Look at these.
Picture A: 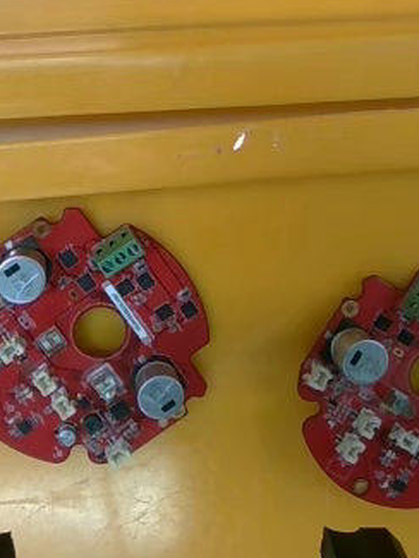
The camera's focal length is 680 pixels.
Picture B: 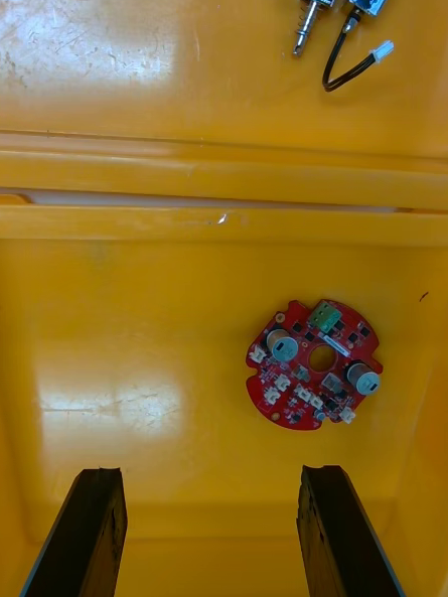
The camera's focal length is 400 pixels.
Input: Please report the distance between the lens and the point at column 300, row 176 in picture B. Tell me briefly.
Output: The camera is 16.0 centimeters from the point at column 300, row 176 in picture B.
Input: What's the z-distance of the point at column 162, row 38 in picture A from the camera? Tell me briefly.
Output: I'd say 21.3 centimeters.
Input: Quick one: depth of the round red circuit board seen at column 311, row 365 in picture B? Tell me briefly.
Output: Roughly 26.5 centimeters.
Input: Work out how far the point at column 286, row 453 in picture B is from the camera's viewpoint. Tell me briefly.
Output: The point at column 286, row 453 in picture B sits about 30.0 centimeters away.
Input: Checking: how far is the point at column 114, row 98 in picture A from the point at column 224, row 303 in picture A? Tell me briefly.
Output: About 10.6 centimeters apart.
